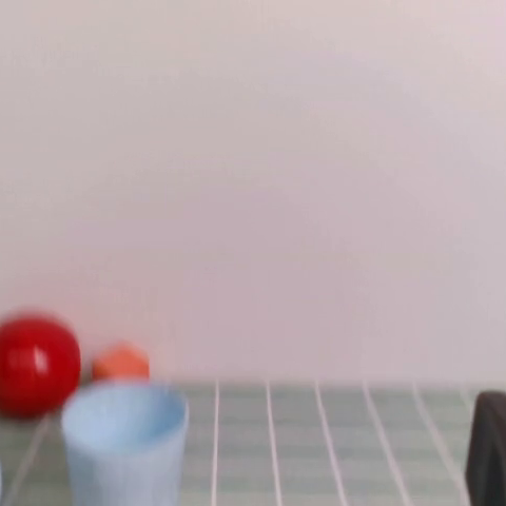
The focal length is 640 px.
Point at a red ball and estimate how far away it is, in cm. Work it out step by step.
Pixel: (31, 365)
Edges: (33, 314), (33, 419)
Apparent span = 419 - 314 = 105 px
Real span ≈ 8.8 cm
Depth = focal length · real span / apparent span = 640 · 8.8 / 105 = 53.6 cm
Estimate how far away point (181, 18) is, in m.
0.51
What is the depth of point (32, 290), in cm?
58.9
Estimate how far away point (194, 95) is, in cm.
53.2
